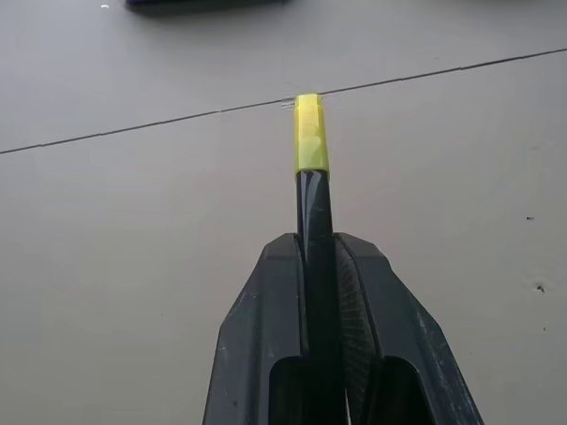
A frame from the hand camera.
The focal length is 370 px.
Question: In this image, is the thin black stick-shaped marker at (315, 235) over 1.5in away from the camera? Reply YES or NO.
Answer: YES

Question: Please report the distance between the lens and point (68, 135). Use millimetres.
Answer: 193mm

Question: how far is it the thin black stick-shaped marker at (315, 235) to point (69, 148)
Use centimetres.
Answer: 15.9cm

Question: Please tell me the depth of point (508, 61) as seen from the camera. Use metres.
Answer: 0.251m

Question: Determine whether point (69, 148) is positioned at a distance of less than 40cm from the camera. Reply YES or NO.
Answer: YES

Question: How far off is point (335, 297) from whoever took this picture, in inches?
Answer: 3.2in

